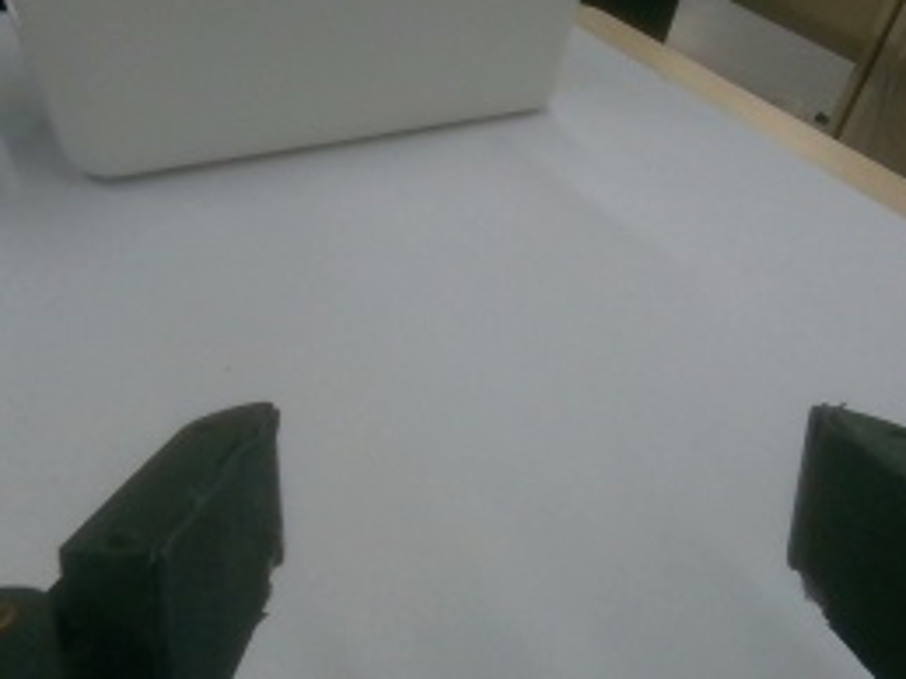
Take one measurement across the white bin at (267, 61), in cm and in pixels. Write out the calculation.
True span ~ 25.6 cm
Edge pixels: (40, 78), (554, 78)
Span in pixels = 554 - 40 = 514 px
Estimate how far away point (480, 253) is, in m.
0.33
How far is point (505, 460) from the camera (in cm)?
25.0
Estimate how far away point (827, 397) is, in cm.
29.4
